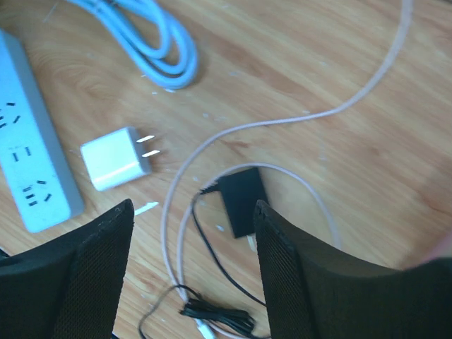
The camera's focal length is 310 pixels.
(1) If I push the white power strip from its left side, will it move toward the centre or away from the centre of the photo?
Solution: toward the centre
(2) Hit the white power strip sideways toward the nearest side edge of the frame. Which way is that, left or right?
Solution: left
